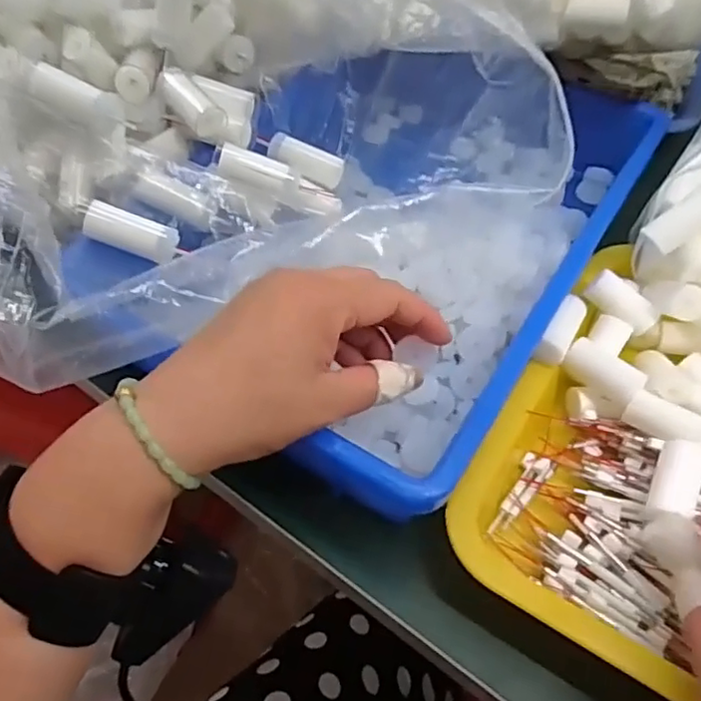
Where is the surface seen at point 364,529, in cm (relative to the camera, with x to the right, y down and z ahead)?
(0.6, 9.7, 32.6)

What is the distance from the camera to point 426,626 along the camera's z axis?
0.30m

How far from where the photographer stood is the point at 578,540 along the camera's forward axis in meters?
0.31

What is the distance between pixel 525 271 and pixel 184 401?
0.738 feet

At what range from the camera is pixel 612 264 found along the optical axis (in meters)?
0.41

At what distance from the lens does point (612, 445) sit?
13.69 inches

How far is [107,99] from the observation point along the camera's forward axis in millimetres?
345

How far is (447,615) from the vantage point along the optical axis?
0.31 m

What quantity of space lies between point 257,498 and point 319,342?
0.10 m

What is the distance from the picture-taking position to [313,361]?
26.1 cm

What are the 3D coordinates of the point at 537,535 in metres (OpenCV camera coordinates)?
(0.093, 0.095, 0.315)

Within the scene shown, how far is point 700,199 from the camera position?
36.5 centimetres

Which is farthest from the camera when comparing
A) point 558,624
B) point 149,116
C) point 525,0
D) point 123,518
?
point 525,0

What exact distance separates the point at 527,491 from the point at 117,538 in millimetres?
209

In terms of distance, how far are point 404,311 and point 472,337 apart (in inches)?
3.27

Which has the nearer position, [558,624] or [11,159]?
[558,624]

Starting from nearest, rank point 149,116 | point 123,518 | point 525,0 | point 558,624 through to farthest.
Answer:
point 123,518 < point 558,624 < point 149,116 < point 525,0

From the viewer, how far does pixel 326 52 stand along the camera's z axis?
416 mm

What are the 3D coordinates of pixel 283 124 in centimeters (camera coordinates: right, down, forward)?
(-4.6, -14.5, 41.7)

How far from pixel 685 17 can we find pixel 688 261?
186 millimetres

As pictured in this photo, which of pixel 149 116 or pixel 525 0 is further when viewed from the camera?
pixel 525 0

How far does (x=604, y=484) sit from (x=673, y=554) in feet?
0.17

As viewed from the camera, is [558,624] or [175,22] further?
[175,22]
